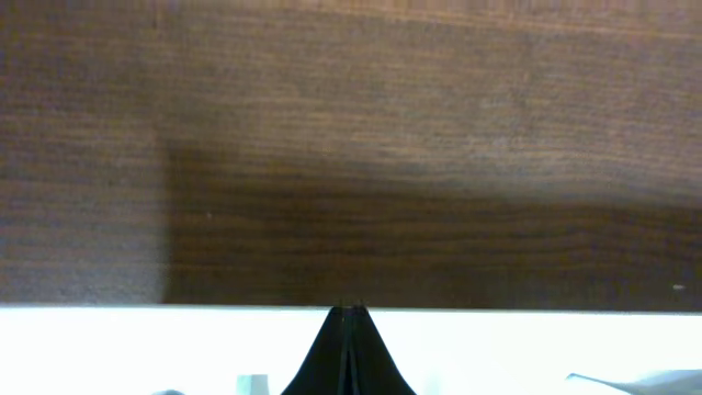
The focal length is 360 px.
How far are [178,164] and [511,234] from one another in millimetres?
149

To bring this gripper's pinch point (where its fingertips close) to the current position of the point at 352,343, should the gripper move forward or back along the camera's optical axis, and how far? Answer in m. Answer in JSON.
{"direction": "back", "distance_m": 0.024}

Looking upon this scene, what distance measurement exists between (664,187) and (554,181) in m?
0.06

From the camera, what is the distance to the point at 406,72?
150 mm

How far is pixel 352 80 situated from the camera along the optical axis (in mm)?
148

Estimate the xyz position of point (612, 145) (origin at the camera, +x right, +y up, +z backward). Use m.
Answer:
(0.122, 0.025, -0.165)

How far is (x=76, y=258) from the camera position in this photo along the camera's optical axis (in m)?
0.14

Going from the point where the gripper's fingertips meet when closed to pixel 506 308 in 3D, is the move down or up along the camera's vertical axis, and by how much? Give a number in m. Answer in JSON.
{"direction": "down", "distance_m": 0.019}

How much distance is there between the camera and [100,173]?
0.462 feet

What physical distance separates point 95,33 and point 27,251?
91mm

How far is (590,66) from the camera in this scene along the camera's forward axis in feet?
0.52

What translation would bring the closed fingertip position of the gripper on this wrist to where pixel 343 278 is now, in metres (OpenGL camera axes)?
(-0.003, -0.002, -0.063)

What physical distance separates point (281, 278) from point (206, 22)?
0.355 feet

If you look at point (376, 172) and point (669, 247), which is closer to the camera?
point (376, 172)

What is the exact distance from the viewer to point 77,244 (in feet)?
0.47

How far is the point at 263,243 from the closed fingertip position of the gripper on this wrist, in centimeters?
6.9

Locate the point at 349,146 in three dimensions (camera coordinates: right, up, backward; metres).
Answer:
(-0.001, 0.022, -0.151)

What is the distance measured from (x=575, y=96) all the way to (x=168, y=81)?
175 mm

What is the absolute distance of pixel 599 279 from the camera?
0.569ft

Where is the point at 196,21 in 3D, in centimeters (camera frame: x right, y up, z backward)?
(-6.1, 6.9, -13.8)

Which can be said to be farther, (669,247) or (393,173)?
(669,247)

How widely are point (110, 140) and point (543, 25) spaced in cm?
18.8

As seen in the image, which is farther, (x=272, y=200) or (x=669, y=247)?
(x=669, y=247)

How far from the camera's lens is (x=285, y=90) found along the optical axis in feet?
0.48

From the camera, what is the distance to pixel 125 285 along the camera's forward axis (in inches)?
5.82
